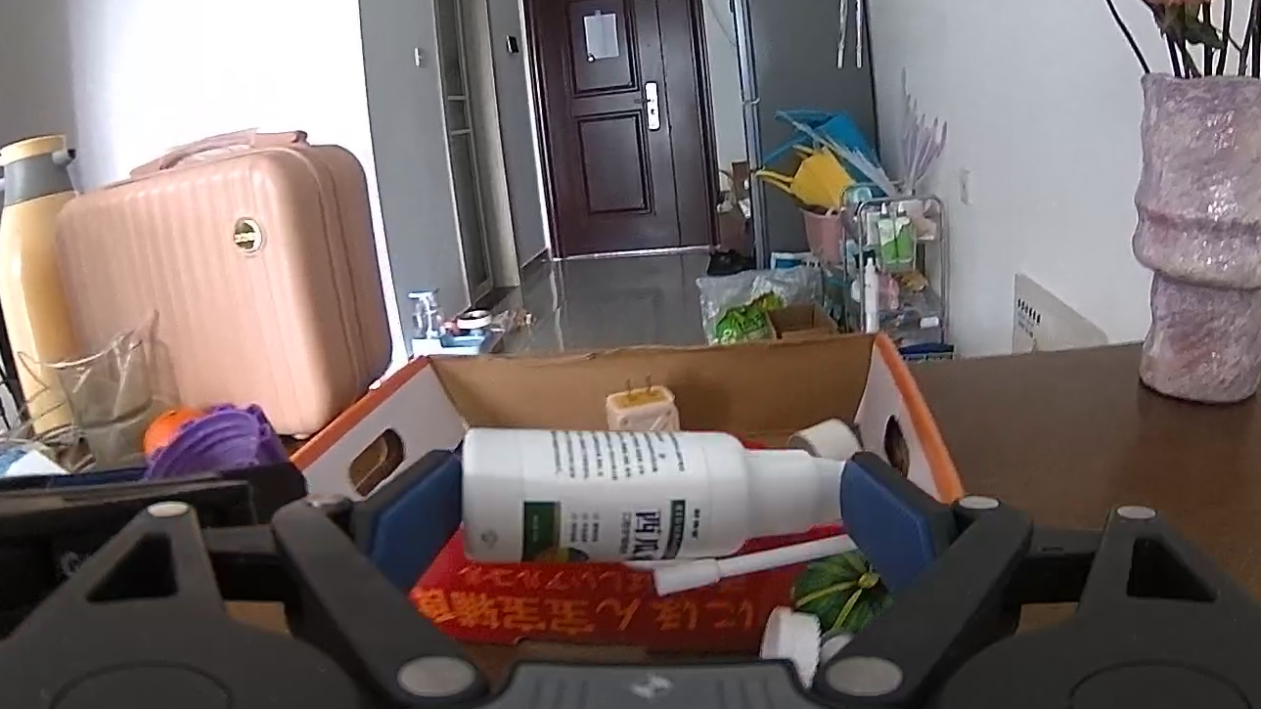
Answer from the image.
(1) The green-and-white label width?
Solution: 3.1 cm
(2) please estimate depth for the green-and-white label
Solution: 13.3 cm
